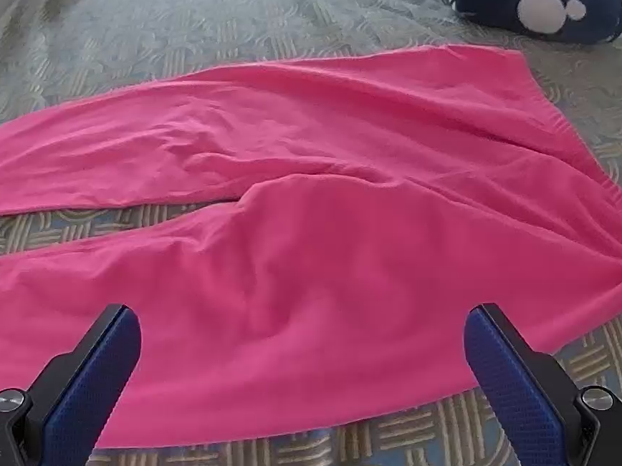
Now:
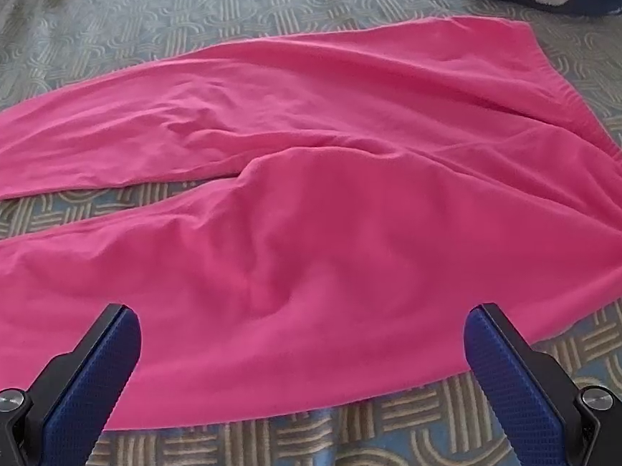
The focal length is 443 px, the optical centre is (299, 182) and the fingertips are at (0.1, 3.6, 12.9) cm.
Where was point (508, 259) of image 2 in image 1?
[499, 284]
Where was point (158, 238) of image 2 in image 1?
[157, 260]
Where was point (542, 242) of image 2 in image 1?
[533, 268]
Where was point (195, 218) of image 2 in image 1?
[195, 241]
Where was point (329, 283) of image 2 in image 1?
[326, 308]
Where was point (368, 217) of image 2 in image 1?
[365, 244]
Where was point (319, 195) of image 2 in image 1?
[317, 222]
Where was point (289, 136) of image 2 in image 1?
[287, 162]
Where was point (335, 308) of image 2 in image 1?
[332, 331]
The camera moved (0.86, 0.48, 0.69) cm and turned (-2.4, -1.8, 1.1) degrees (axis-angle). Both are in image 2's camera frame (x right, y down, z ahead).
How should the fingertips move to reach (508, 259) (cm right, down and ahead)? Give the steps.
In image 1: (499, 284)
Lens distortion: too large to triangulate
Depth by eye ≈ 25.5 cm
Right of the camera ≈ 13.2 cm
Down from the camera ≈ 4.8 cm
From the fingertips = (right, down, depth) − fingertips = (13.2, 4.8, 25.5) − (0.1, 3.6, 12.9) = (13.1, 1.2, 12.6) cm
Is that point where the fingertips would close? no
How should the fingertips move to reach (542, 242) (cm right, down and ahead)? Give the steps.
In image 1: (533, 268)
Lens distortion: too large to triangulate
Depth by eye ≈ 25.9 cm
Right of the camera ≈ 16.0 cm
Down from the camera ≈ 3.9 cm
From the fingertips = (right, down, depth) − fingertips = (16.0, 3.9, 25.9) − (0.1, 3.6, 12.9) = (15.9, 0.3, 13.0) cm
Is that point where the fingertips would close? no
